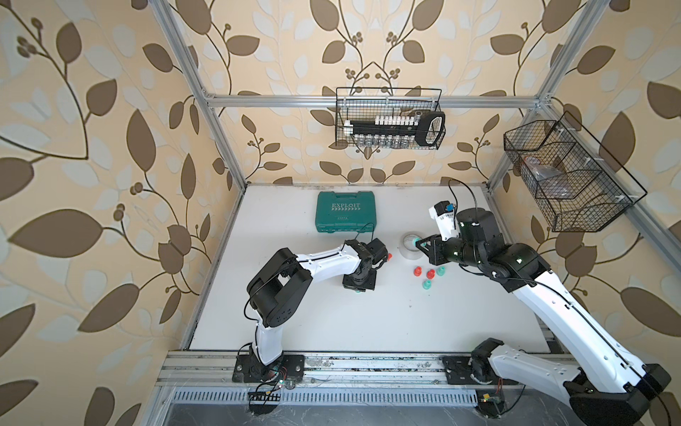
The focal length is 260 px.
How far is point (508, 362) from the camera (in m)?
0.59
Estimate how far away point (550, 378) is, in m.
0.50
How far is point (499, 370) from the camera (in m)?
0.62
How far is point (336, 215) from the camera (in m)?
1.07
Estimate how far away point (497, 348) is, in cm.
65.2
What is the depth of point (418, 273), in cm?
94.0
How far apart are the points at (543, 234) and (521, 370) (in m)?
0.57
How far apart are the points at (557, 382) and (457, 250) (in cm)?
28.8
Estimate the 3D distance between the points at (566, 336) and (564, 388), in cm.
11.8
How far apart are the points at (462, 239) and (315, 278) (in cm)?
31.8
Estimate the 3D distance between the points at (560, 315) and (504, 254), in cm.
12.0
